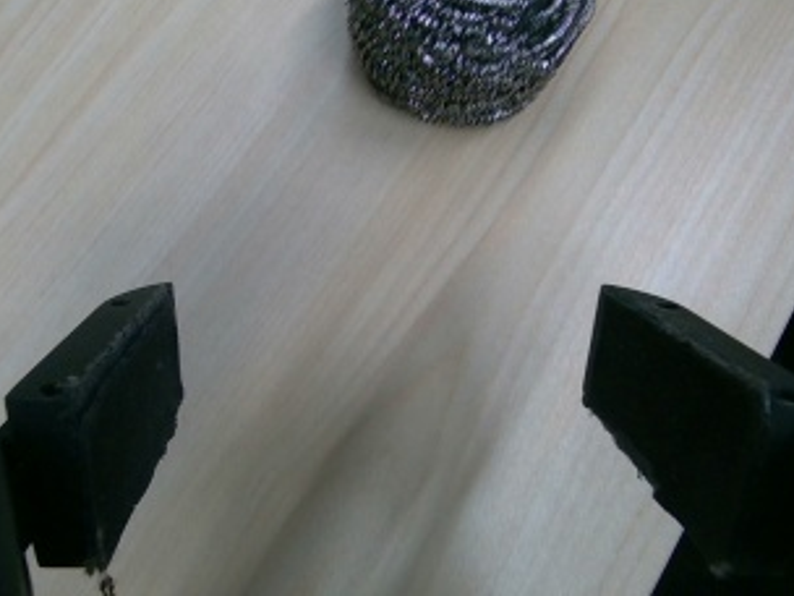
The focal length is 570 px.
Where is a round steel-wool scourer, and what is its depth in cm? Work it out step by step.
Pixel: (463, 32)
Opposite edges: (356, 47), (570, 47)
Size in pixels = 570 - 356 = 214 px
True size ~ 5.0 cm
Distance = focal length * true size / size in pixels = 570 * 5.0 / 214 = 13.3 cm
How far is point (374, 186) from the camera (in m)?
0.153
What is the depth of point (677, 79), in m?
0.160
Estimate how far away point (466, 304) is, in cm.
14.7
